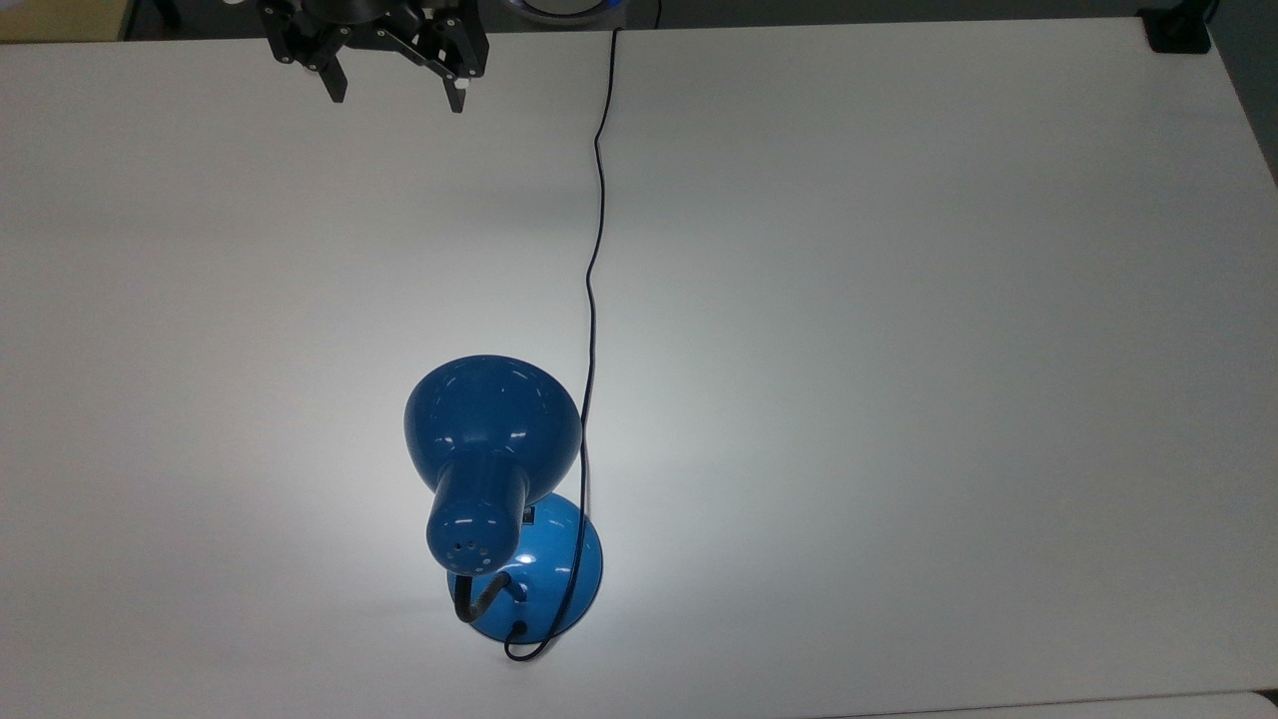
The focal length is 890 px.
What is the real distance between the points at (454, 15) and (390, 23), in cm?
4.6
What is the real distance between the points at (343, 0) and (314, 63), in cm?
10.9
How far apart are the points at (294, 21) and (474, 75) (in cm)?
13.4
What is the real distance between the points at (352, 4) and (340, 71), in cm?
13.6
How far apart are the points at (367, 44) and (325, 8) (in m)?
0.065
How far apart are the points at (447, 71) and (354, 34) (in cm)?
6.6
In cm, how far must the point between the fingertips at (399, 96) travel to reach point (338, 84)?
4.5
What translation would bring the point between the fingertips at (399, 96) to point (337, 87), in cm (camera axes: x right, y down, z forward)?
-4.4, -0.3, -1.1
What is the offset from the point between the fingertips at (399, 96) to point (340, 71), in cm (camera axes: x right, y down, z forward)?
-4.3, -1.7, -0.9
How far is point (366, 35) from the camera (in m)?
0.614
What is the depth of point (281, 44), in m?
0.631
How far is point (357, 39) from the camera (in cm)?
62.0
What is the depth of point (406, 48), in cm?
61.4
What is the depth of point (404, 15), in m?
0.594
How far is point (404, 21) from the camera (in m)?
0.599
